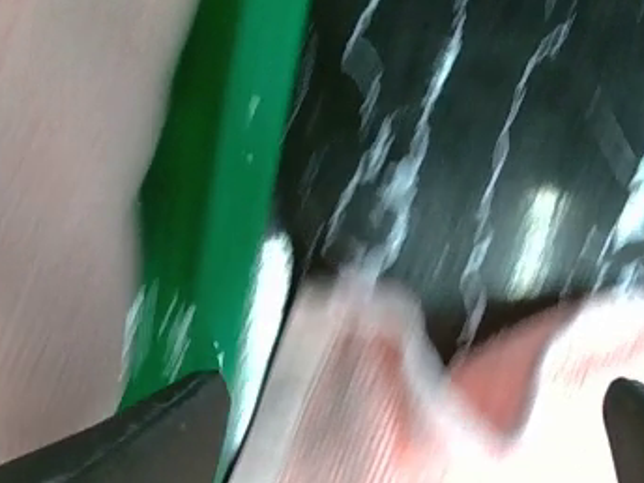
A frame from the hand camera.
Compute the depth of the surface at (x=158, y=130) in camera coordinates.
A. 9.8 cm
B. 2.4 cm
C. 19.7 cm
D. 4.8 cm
C
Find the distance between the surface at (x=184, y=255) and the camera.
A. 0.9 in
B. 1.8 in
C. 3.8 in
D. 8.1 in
D
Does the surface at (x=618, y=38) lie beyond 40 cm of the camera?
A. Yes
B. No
B
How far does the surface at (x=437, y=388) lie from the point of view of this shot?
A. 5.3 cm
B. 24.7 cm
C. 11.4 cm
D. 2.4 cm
B
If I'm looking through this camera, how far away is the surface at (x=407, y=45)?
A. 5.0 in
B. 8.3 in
B
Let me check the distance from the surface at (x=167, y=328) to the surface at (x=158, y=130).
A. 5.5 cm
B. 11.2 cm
A
